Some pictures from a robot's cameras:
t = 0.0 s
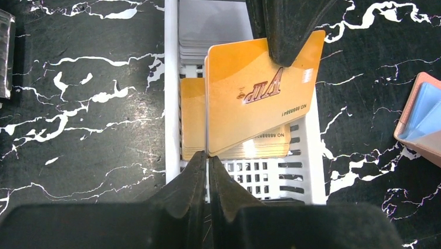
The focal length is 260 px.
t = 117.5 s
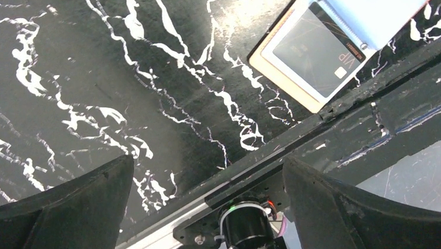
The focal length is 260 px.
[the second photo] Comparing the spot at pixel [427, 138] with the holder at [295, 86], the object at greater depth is the spot at pixel [427, 138].
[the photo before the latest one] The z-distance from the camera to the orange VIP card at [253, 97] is 134 mm.
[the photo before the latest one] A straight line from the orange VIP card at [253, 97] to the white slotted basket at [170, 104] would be 60 mm long.
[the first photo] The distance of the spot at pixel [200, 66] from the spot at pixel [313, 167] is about 120 mm.
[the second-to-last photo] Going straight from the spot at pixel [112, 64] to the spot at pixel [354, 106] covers 219 mm.
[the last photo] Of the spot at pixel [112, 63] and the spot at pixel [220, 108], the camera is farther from the spot at pixel [220, 108].
